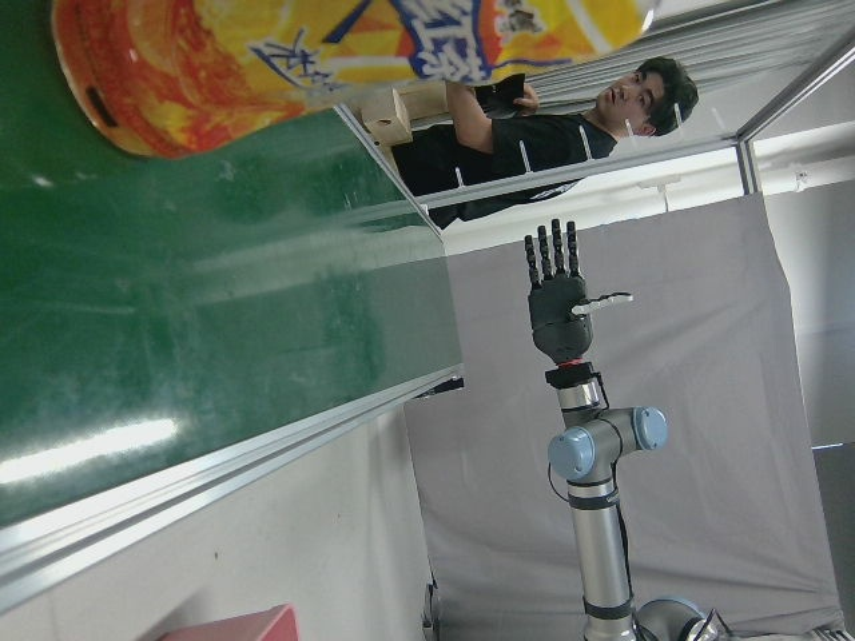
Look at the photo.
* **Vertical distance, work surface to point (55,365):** 0.0 cm
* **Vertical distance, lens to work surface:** 12.0 cm
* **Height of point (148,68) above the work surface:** 2.4 cm
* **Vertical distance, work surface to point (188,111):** 2.7 cm
